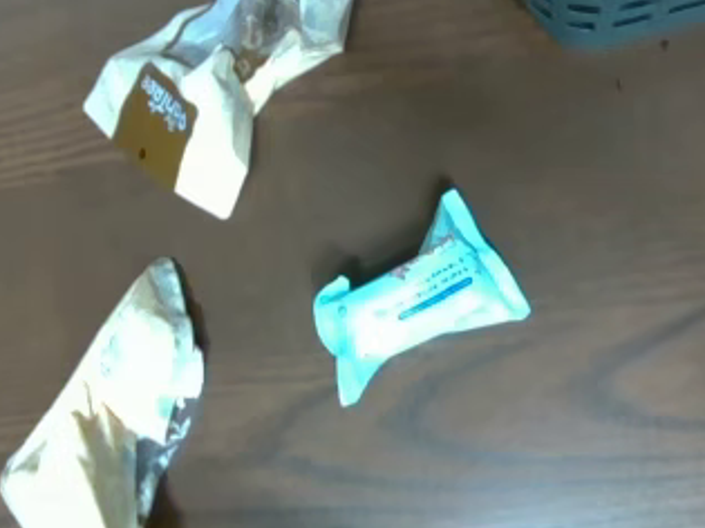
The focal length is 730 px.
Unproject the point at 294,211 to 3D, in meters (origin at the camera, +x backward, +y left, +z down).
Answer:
(-0.487, 0.040, -0.035)

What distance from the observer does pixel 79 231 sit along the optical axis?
51.2 cm

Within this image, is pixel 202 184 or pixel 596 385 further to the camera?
pixel 202 184

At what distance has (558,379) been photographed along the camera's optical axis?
0.440 m

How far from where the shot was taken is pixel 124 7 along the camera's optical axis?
54.0 centimetres

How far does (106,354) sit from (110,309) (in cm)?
5.9

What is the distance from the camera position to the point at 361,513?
17.56 inches

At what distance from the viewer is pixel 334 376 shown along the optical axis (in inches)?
18.22

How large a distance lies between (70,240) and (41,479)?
0.559ft

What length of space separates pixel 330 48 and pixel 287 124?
0.192 ft

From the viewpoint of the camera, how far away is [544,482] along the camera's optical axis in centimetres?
43.2

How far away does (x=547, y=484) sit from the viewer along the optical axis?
1.416ft

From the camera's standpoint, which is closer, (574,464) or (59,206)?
(574,464)

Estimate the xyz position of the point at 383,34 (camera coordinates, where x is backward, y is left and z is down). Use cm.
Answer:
(-49.9, -2.1, -15.8)

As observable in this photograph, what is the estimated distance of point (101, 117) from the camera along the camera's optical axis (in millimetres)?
518

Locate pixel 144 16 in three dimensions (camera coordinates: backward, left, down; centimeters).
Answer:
(-53.5, 15.7, -18.6)

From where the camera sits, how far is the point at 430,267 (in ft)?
1.370

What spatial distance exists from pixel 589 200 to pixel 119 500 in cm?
33.7

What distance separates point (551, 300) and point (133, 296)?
26.1 cm

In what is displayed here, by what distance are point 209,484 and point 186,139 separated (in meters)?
0.223

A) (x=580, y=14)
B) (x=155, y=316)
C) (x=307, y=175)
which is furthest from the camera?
(x=307, y=175)

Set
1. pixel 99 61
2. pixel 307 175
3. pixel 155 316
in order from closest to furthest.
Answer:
1. pixel 155 316
2. pixel 307 175
3. pixel 99 61
